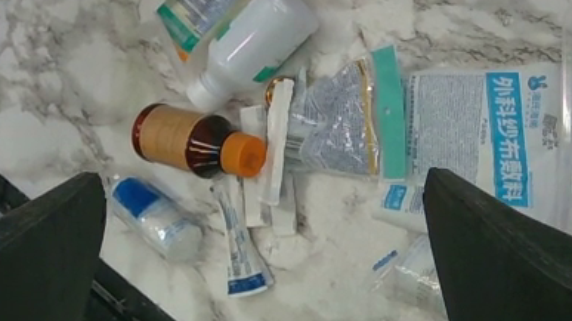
Forward distance along the gripper's pointing direction, fingertips to the white bottle at (277, 21)? Give it in centimeters. Roughly is fine. Digits only.
=> 20
Measured only along the gripper's pointing direction, how far away from the fingertips is the orange cap at (244, 153)? Give it in centimeters. Roughly is fine. Digits only.
=> 14
Work out how far left or right the orange cap at (244, 153) is from the claw. Give it in centimeters. Roughly is fine. Digits only. Positive means right.
=> -2
Relative to my fingertips, how far to the side is the brown bottle at (195, 142)? Give it in centimeters. Roughly is fine. Digits only. Count right as positive.
=> -5
Does the TCP fall short of the brown bottle at (195, 142) after 24cm along its heading?
=> No
